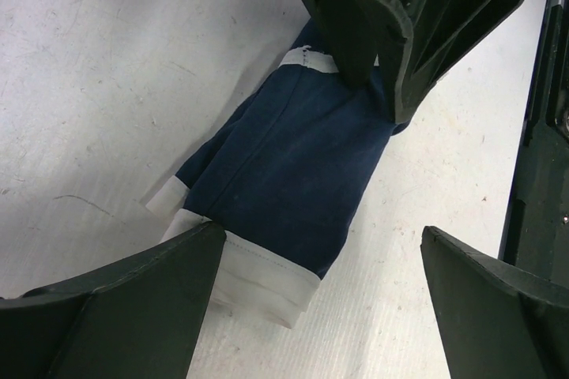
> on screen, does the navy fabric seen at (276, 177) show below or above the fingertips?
Above
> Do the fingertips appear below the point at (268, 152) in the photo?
Yes
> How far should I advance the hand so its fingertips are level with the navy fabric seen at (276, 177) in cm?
Approximately 2.7 centimetres
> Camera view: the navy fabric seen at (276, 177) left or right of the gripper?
Left
